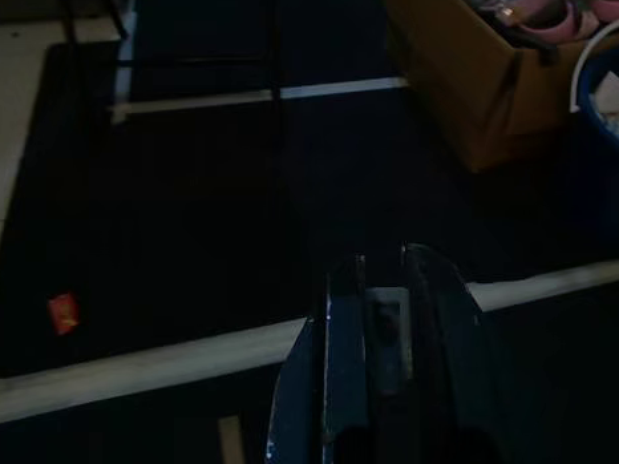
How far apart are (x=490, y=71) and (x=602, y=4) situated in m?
0.222

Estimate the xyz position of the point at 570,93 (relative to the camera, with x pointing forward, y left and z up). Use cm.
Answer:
(88.2, -44.5, 23.5)

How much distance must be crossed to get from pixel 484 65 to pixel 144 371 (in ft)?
2.539

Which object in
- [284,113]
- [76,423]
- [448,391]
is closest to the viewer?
[448,391]

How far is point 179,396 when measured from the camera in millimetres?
876

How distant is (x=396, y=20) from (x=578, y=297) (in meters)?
0.696

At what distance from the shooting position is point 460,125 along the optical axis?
109.5cm

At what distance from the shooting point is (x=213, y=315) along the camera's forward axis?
0.955 metres

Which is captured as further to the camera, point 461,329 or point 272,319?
point 272,319

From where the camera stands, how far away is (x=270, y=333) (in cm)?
93.1

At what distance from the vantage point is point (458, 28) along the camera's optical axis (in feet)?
3.168

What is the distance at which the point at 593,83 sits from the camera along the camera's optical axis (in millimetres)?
910

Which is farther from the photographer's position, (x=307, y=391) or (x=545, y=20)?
(x=545, y=20)

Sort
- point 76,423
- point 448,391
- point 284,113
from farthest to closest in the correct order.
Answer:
point 284,113, point 76,423, point 448,391

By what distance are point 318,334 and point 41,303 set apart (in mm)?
1016

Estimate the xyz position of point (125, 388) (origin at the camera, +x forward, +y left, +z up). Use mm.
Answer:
(887, 286, -243)

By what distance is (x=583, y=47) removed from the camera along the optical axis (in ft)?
2.881

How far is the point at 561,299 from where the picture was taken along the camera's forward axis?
36.88 inches

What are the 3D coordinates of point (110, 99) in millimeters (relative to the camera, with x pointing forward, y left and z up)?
(1300, 471, 317)

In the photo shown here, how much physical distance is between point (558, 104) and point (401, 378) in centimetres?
101.9

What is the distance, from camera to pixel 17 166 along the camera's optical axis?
3.872ft

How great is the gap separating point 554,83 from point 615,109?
0.115 meters
